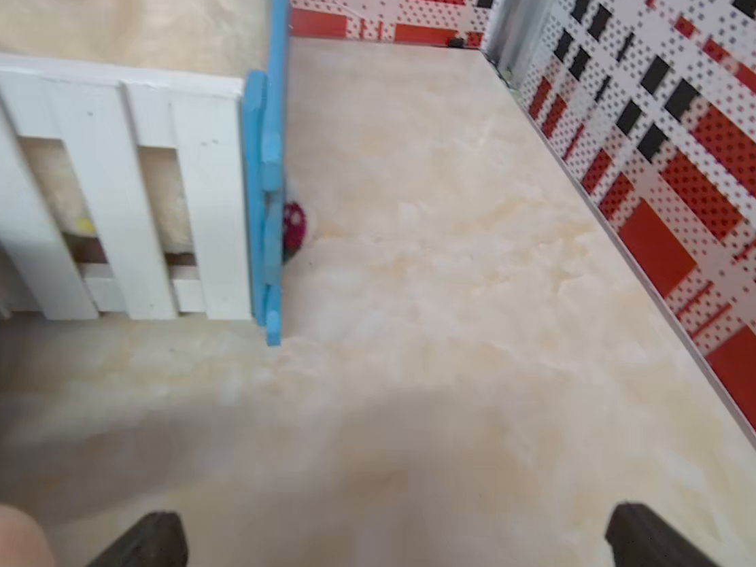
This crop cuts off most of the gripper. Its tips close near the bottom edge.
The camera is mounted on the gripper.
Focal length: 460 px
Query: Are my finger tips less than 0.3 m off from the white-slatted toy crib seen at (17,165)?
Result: yes
